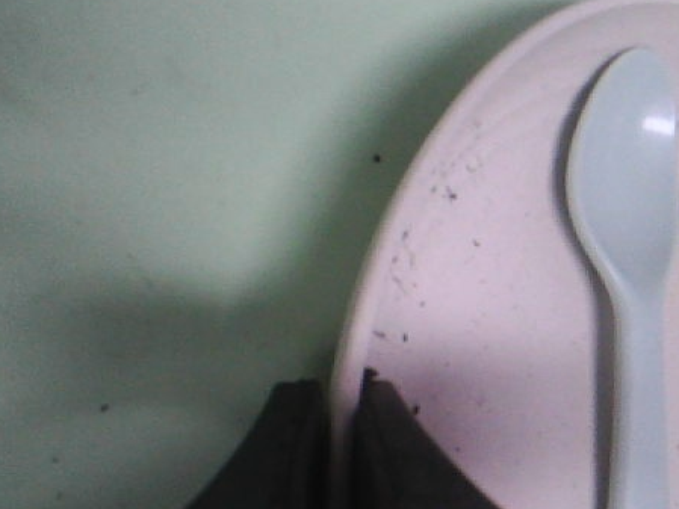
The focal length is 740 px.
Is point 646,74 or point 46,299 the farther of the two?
point 646,74

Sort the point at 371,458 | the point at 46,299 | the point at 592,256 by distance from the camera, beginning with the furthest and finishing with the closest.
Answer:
the point at 592,256 → the point at 46,299 → the point at 371,458

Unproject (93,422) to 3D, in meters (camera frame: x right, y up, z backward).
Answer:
(-0.039, -0.027, -0.117)

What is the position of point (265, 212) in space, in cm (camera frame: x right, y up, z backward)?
(-1.4, 0.8, -13.6)

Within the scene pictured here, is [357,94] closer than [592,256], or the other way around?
[357,94]

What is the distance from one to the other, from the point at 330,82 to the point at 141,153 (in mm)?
41

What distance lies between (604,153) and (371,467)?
0.108 metres

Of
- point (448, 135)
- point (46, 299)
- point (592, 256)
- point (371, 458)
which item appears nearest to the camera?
point (371, 458)

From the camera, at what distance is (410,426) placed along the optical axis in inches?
4.07

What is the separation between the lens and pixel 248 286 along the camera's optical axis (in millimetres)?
133

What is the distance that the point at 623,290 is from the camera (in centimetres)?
17.2

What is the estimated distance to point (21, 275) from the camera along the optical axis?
11.4cm

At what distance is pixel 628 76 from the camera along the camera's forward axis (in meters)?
0.173

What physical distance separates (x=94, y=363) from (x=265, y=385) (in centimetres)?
3.0

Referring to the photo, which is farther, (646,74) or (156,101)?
(646,74)

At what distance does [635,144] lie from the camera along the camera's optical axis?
0.575 feet

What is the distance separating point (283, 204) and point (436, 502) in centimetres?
7.1

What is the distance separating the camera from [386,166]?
0.151 meters

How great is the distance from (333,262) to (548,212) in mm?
55

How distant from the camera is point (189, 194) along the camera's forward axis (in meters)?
0.129

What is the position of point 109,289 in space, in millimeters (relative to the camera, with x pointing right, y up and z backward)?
(-37, -6, -120)

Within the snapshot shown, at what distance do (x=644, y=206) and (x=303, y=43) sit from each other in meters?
0.091

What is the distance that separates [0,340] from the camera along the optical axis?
0.365ft
